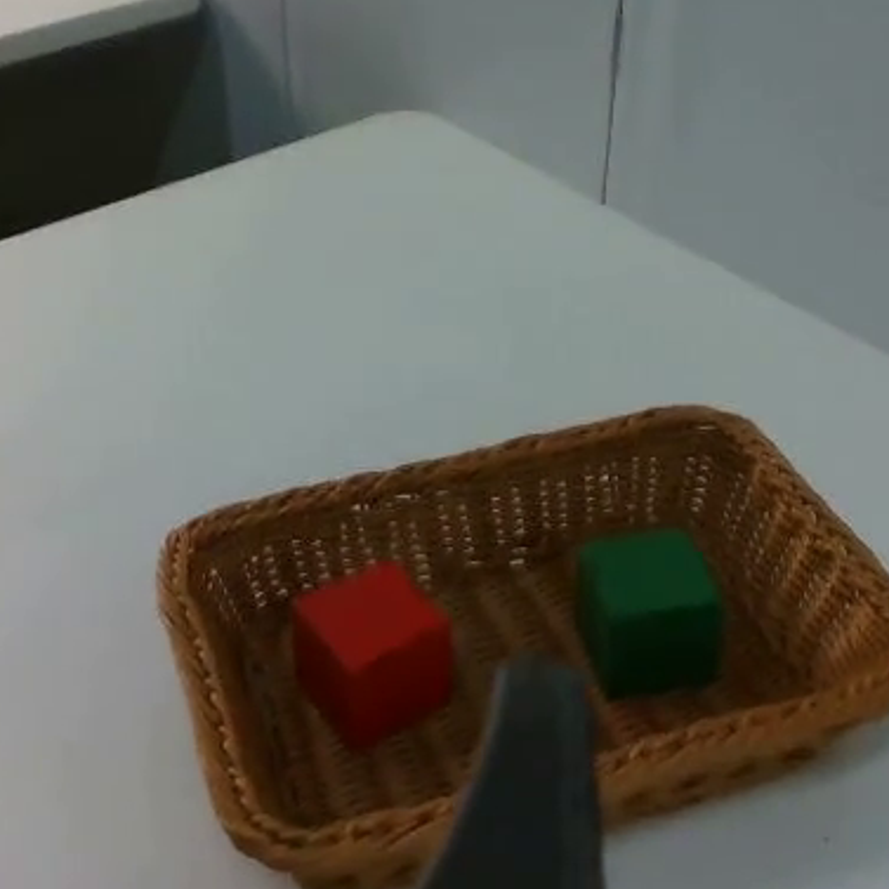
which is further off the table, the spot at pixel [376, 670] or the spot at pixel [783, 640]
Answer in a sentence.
The spot at pixel [376, 670] is higher.
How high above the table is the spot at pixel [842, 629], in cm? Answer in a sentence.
Its height is 4.4 centimeters.
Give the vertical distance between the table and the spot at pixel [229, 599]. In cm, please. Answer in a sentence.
Its height is 3.0 centimeters.
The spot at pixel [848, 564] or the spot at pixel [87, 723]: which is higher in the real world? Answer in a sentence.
The spot at pixel [848, 564] is higher.
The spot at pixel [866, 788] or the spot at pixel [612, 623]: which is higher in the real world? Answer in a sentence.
It's the spot at pixel [612, 623].
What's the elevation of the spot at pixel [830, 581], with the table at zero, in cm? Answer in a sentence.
Its height is 5.4 centimeters.
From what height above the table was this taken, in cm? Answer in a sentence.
It's 49.7 centimeters up.
